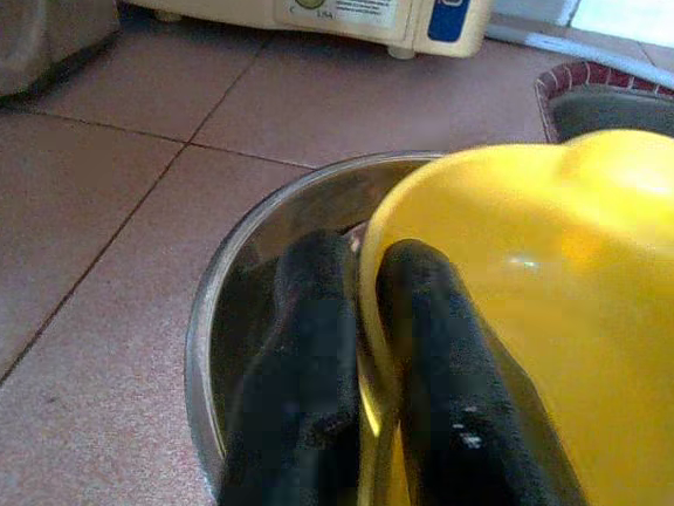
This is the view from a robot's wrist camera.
Let me know the depth of the steel bowl at (239, 273). [millimeters] No need to be exact. -> 157 millimetres.
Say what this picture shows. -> A dark two-fingered gripper holds a yellow container by its rim over a metal bowl on a tiled surface.
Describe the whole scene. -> Two dark gripper fingers pinch the rim of a shiny yellow container, which is over a round metal bowl on a pinkish-brown tiled surface. At the top is the lower edge of a cream-coloured appliance with a label and a blue patch. A recess with a dark red tiled edge is at the upper right, and part of a grey-brown object is at the upper left.
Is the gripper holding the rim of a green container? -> No, the container is yellow.
